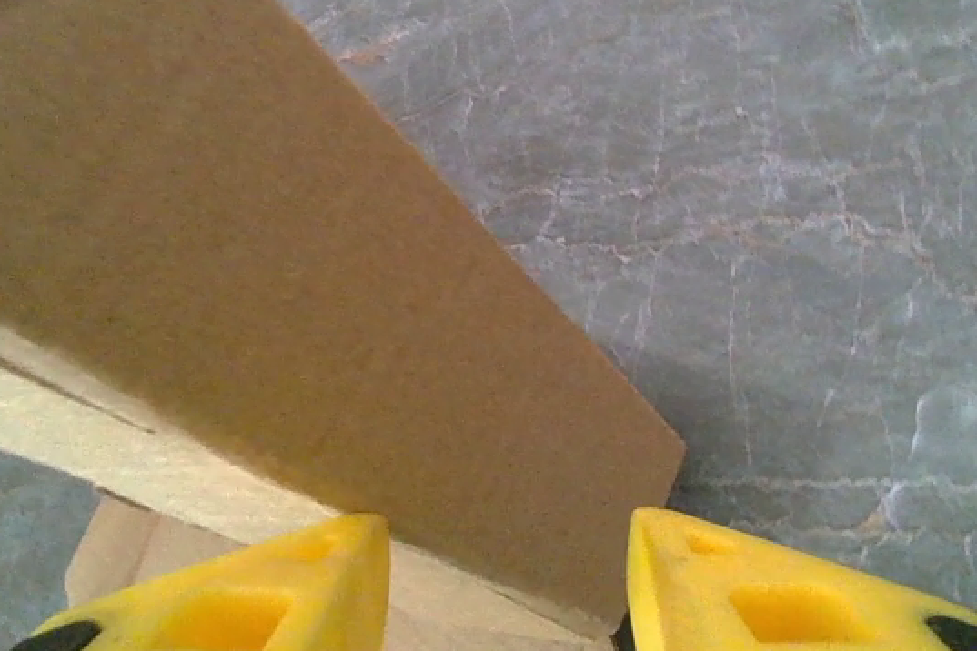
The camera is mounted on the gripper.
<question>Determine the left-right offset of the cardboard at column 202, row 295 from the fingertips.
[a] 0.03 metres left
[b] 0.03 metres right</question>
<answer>a</answer>
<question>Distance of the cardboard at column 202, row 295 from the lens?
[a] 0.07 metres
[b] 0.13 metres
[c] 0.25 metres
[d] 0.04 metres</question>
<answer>a</answer>
